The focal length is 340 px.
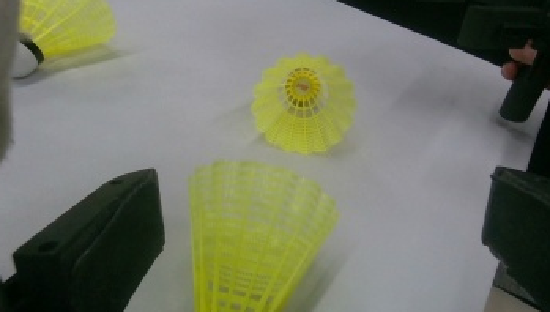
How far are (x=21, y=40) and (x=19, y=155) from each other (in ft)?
0.28

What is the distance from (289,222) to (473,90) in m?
0.32

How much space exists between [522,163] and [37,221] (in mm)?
326

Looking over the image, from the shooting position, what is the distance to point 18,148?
19.0 centimetres

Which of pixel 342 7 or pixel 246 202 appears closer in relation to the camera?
pixel 246 202

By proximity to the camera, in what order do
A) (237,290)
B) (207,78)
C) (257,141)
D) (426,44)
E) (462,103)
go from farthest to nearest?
(426,44) → (462,103) → (207,78) → (257,141) → (237,290)

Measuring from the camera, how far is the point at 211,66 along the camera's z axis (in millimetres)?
293

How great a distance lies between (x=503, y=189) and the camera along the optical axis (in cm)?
8.3

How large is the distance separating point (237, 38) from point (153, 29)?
0.08 meters

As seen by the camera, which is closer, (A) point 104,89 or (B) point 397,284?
(B) point 397,284

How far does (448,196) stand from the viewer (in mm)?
220

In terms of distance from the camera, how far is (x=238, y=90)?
0.27m

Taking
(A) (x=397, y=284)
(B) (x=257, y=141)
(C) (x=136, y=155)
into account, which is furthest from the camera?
(B) (x=257, y=141)

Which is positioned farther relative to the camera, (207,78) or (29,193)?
(207,78)

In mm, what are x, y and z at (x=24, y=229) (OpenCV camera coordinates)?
(-111, 33, 155)

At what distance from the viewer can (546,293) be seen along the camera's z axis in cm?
7.2

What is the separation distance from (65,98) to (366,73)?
25.5cm

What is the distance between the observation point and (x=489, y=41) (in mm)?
216

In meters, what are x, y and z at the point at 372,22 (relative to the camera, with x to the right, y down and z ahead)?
(0.132, -0.179, 0.455)

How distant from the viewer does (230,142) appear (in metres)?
0.22

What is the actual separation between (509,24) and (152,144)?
0.23 m

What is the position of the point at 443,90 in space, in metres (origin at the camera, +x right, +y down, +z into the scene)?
(0.170, -0.066, 0.338)

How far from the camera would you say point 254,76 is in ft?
0.96
